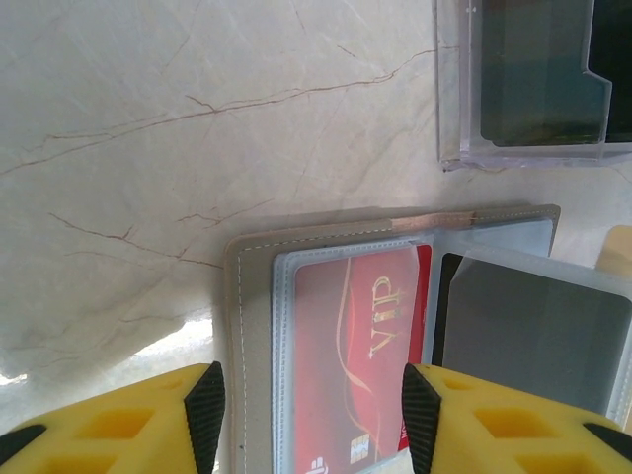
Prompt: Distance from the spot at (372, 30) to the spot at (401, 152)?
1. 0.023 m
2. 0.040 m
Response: 2.

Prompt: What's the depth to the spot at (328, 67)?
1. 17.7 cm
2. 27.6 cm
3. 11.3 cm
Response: 3.

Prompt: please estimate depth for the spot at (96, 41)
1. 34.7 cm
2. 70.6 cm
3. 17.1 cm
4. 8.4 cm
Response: 4.

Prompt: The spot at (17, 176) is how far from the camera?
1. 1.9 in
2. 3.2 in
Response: 2.

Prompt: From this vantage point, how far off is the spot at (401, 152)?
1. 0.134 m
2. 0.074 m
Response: 1.

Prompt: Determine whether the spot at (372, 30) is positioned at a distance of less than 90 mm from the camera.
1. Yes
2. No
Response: 2.

